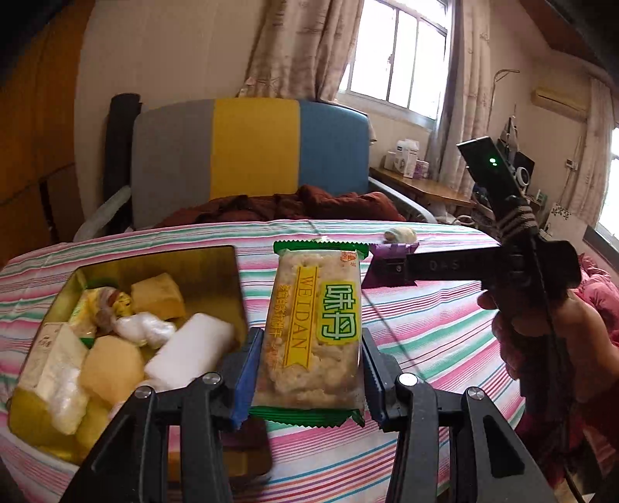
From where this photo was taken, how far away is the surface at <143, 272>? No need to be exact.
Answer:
It's about 0.28 m away.
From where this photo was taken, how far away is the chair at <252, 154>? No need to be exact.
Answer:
It's about 0.89 m away.
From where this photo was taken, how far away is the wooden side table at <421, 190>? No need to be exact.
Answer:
It's about 1.02 m away.
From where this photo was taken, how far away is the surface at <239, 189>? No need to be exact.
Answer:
It's about 0.93 m away.
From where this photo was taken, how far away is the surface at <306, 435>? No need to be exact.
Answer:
It's about 0.16 m away.
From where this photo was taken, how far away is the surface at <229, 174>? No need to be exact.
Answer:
It's about 0.89 m away.
